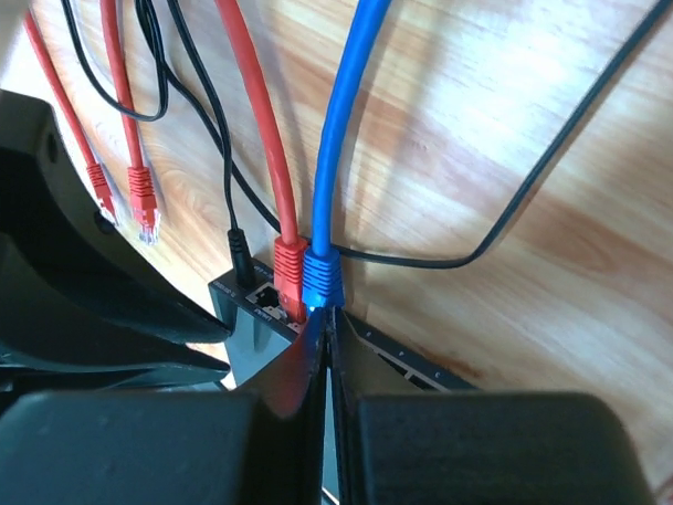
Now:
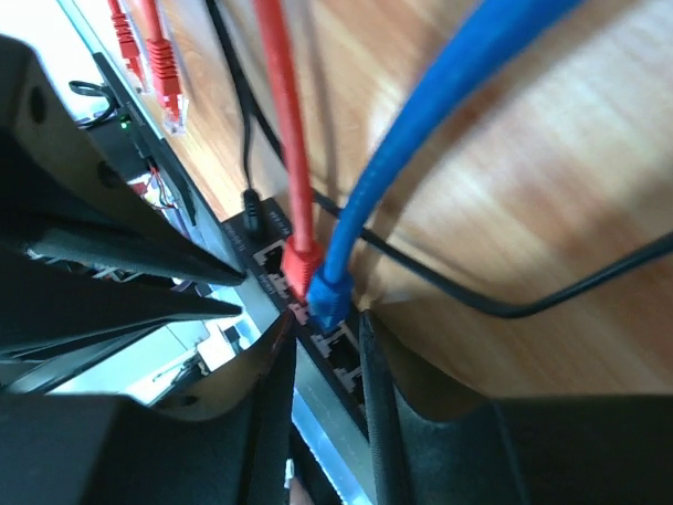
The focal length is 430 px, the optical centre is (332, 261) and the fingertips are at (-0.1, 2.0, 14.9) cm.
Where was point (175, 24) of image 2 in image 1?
[155, 152]
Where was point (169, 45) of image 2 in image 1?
[148, 170]
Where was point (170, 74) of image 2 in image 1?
[148, 193]
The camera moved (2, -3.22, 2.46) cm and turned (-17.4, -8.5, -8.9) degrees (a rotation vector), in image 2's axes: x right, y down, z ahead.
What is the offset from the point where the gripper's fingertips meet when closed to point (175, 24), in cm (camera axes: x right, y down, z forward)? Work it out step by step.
Same point in image 1: (155, 152)
Lens distortion: small
With the camera's turn undone = (155, 152) rotated by (17.4, 8.5, 8.9) degrees = (238, -19)
Shift in x = 238 - 175 = 63 px
Pixels from centre = 238 - 332 = -94 px
Depth = (focal length · move right - pixels from centre · move ahead) / shift = (430 · 2 - (-94) · 2.46) / 63 = (860 - (-231.24)) / 63 = 1091.24 / 63 = 17.3 cm
Right of the camera ≈ -6.4 cm
Down from the camera ≈ -9.7 cm
From the fingertips = (right, down, depth) - fingertips = (-6.4, -9.7, 17.3) - (-0.1, 2.0, 14.9) = (-6.3, -11.7, 2.4) cm
If I closed now, would that point be between the fingertips? no
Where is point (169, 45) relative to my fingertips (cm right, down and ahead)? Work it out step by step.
Same point in image 1: (148, 170)
Lens distortion: small
With the camera's turn undone = (148, 170) rotated by (17.4, 8.5, 8.9) degrees = (229, 3)
Shift in x = 229 - 169 = 60 px
Pixels from centre = 229 - 332 = -103 px
Depth = (focal length · move right - pixels from centre · move ahead) / shift = (430 · 2 - (-103) · 2.46) / 60 = (860 - (-253.38)) / 60 = 1113.38 / 60 = 18.6 cm
Right of the camera = (x - centre x) · depth / focal length = (169 - 332) · 18.6 / 430 = -7.1 cm
Down from the camera = (y - centre y) · depth / focal length = (45 - 261) · 18.6 / 430 = -9.3 cm
From the fingertips = (right, down, depth) - fingertips = (-7.1, -9.3, 18.6) - (-0.1, 2.0, 14.9) = (-7.0, -11.3, 3.7) cm
If I closed now, would that point be between the fingertips? no
